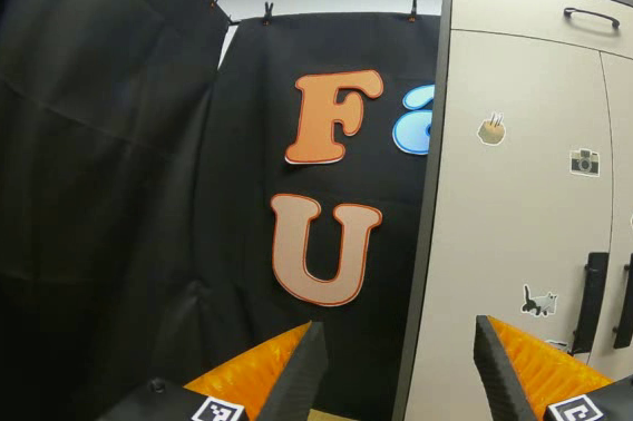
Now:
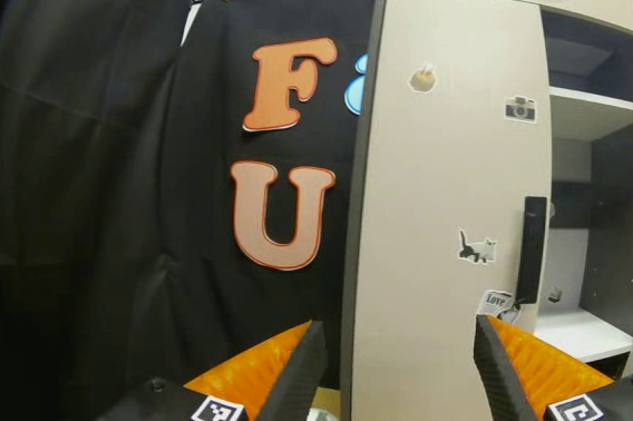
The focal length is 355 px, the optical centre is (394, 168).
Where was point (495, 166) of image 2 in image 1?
[559, 220]
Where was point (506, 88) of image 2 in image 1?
[571, 140]
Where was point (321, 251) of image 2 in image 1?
[364, 290]
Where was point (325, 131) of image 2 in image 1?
[372, 168]
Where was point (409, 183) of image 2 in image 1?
[475, 236]
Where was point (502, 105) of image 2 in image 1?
[567, 158]
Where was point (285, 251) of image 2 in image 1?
[327, 287]
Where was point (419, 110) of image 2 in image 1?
[486, 160]
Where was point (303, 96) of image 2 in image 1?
[349, 130]
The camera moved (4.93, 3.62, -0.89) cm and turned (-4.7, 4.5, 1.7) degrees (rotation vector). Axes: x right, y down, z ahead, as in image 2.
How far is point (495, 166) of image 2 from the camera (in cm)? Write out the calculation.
Match in image 1: (559, 220)
Lens distortion: too large to triangulate
Depth ≈ 43.8 cm
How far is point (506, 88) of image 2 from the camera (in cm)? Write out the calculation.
Match in image 1: (571, 140)
Lens distortion: too large to triangulate
Depth ≈ 45.2 cm
